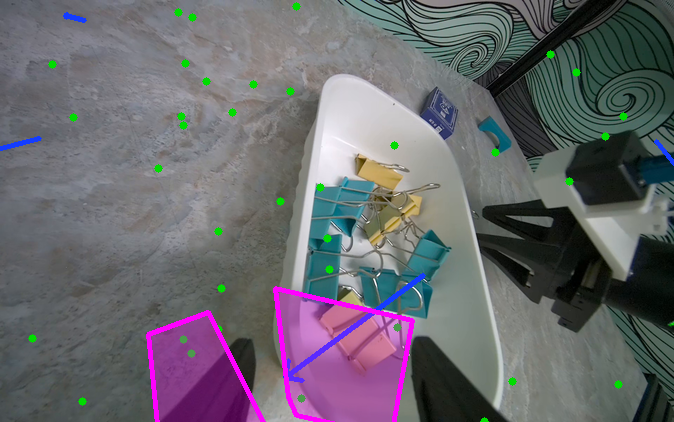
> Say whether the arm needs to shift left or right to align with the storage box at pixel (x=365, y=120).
right
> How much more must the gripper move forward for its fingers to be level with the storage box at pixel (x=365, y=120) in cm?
22.0
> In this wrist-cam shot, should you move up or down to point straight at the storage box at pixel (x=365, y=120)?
up
